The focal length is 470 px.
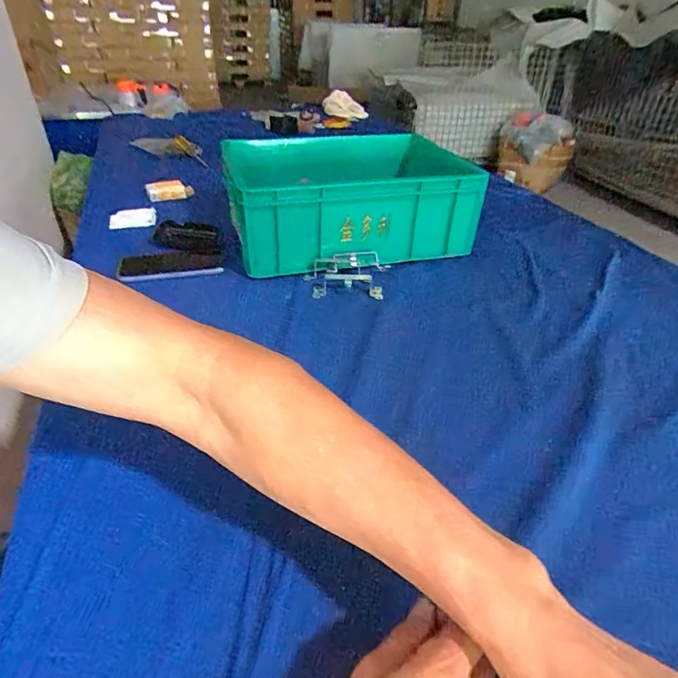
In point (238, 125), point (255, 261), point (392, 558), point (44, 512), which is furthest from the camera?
point (238, 125)

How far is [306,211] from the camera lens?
71.6 cm

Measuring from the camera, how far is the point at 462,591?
247 millimetres

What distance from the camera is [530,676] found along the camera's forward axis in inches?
9.07

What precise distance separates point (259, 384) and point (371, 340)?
0.49m

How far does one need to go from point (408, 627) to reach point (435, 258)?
0.63 meters

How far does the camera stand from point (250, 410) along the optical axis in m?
0.28

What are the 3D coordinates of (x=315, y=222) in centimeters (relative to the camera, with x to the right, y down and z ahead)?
(-3.7, -18.2, 73.1)

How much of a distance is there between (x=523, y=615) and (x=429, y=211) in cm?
62.6

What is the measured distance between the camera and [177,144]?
4.245 feet

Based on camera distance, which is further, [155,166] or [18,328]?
[155,166]

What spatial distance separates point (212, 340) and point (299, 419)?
77mm

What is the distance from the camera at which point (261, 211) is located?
0.69 metres

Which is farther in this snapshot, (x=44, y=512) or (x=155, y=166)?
(x=155, y=166)

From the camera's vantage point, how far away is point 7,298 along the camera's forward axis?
22.9 centimetres

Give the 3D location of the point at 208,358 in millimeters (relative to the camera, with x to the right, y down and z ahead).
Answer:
(-80, 12, 289)

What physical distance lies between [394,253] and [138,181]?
97.1 centimetres

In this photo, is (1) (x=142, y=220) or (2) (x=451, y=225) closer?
(2) (x=451, y=225)

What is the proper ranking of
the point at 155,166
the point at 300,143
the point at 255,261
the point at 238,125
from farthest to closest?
the point at 238,125, the point at 155,166, the point at 300,143, the point at 255,261

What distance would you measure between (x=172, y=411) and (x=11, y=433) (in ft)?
3.06

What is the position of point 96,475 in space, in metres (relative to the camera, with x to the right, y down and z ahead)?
(-0.224, 0.126, 0.434)

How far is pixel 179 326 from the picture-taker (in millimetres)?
293

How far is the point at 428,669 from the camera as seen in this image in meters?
0.25
